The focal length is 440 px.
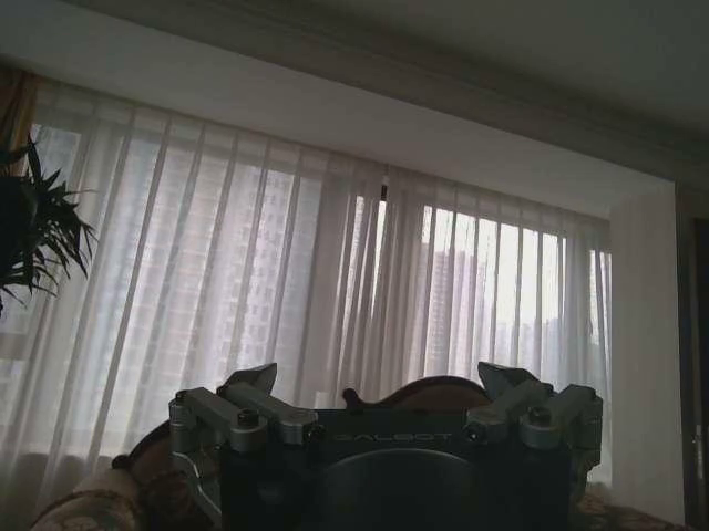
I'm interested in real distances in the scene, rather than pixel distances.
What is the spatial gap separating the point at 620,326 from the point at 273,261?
2021 mm

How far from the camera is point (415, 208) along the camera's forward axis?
288.3 cm

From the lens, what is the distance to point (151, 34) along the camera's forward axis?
65.89 inches

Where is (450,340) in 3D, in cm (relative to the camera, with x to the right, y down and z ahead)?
(60.3, 44.7, 279.5)

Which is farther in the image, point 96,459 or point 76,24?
point 96,459

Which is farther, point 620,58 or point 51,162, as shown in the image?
point 51,162

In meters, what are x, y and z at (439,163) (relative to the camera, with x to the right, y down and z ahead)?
(0.487, -0.630, 2.557)

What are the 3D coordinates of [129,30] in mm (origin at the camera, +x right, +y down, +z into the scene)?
(-871, -923, 1662)

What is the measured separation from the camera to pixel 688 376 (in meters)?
2.072

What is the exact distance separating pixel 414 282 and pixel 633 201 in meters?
1.369

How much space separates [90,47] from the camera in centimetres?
182.1

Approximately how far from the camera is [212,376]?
7.593ft

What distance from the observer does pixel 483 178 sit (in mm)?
2692

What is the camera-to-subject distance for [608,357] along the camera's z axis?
3107 millimetres

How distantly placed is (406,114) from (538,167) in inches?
34.41

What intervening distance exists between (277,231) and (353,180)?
59.7cm

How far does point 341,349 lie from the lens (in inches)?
100.78

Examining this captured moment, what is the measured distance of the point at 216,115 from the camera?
2.350 m

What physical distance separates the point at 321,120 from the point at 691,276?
6.518 ft

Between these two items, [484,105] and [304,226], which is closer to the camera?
[484,105]

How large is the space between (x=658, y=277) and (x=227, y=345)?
92.19 inches

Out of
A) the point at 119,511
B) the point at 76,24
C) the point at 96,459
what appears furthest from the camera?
the point at 96,459

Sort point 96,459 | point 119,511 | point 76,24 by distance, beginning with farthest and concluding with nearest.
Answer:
point 96,459, point 76,24, point 119,511
